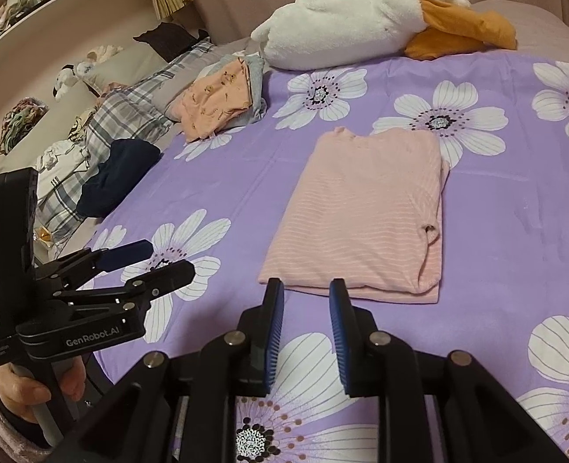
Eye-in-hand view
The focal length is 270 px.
what depth is the point at (352, 106) at
50.1 centimeters

What's the camera's distance to the point at (175, 181)?
61.3 centimeters

What is the true 3D distance from the point at (352, 106) to the point at (507, 270)?
43.8 centimeters

depth check: the point at (507, 270) vs the point at (200, 130), which is farther
The point at (200, 130)

What is the distance between the camera and the point at (128, 209)?
64.4 centimeters

